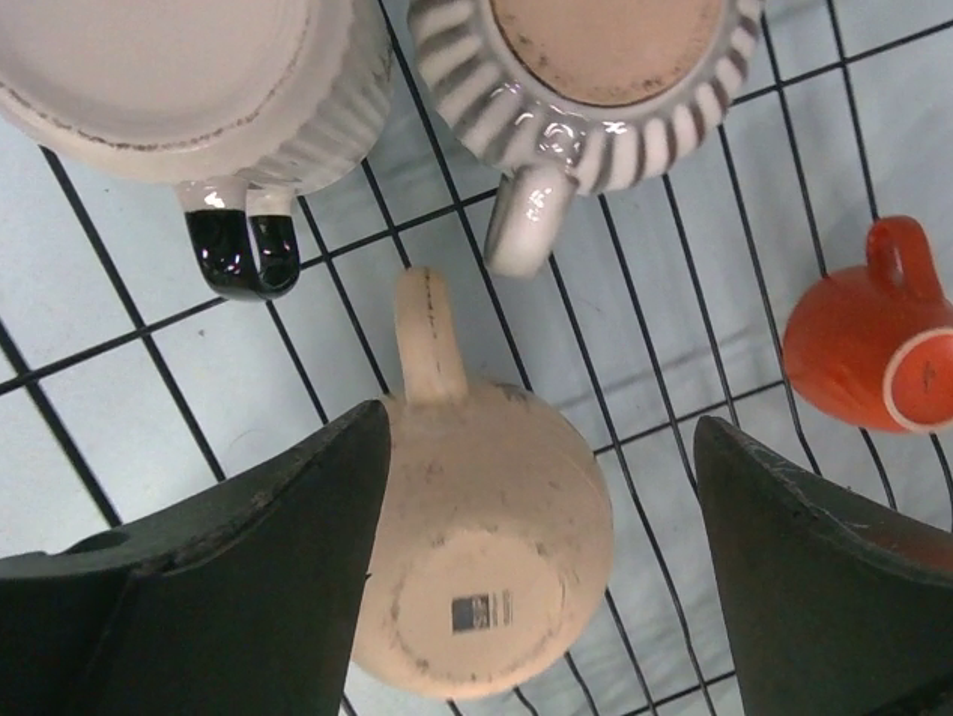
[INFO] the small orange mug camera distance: 22 cm
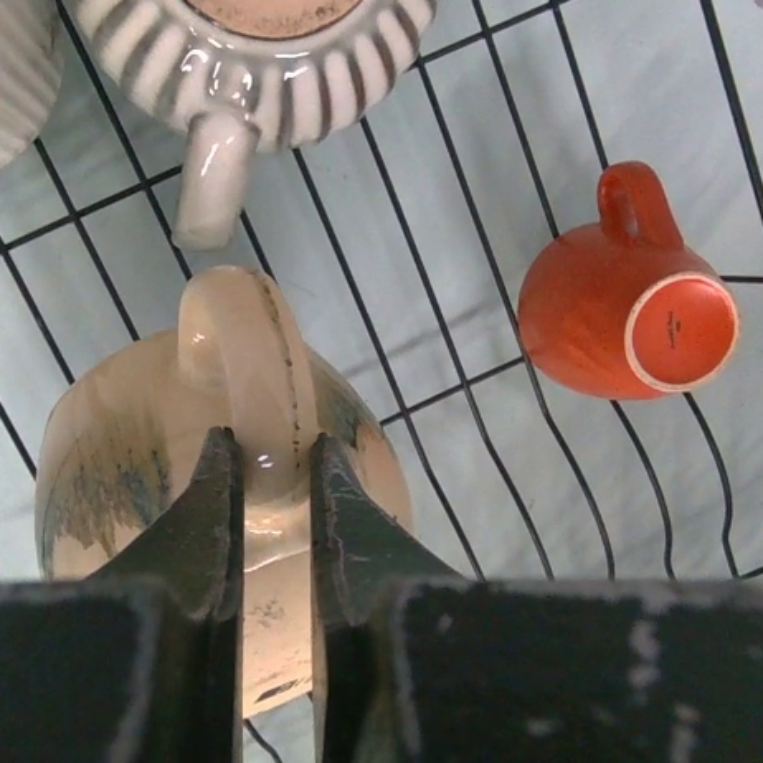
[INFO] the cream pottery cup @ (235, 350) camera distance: 14 cm
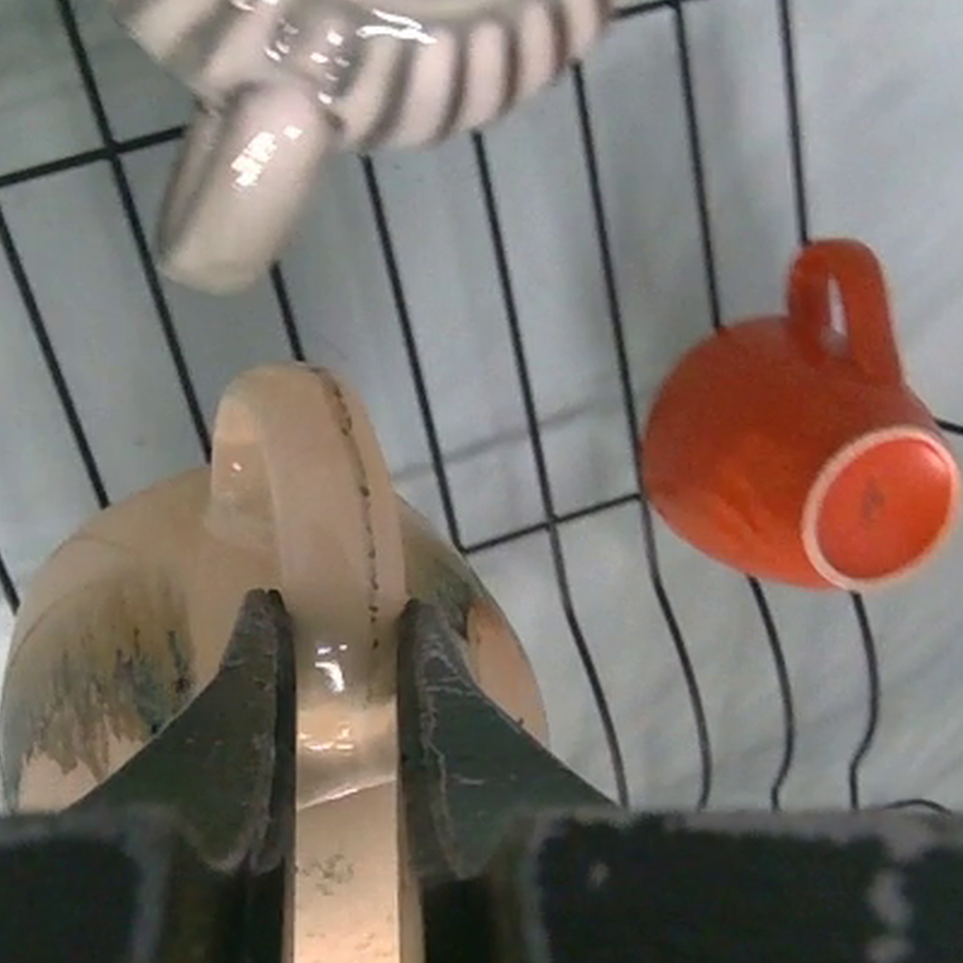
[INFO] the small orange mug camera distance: 22 cm
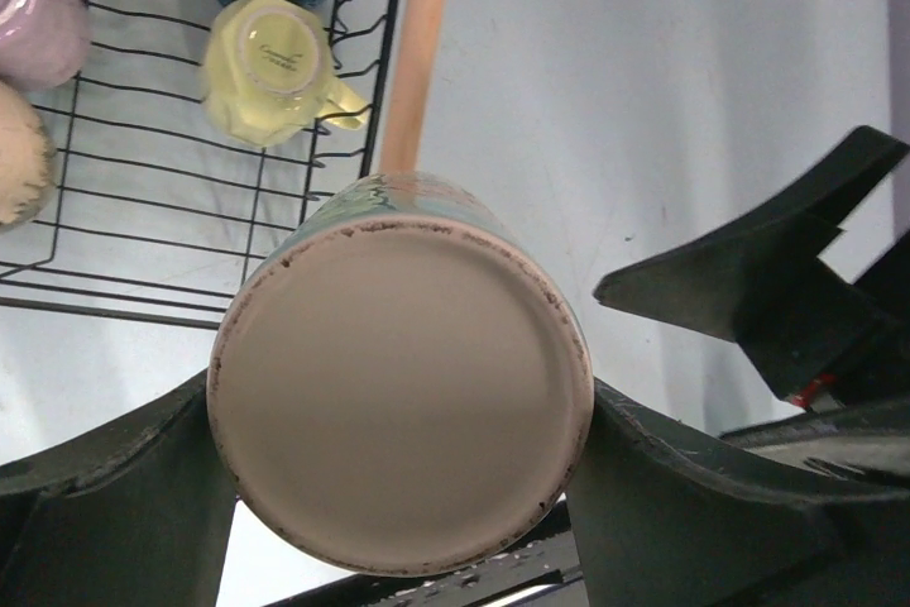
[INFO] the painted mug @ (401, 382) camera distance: 10 cm
